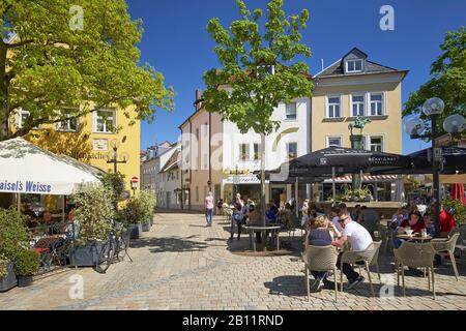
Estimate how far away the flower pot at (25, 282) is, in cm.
734.4
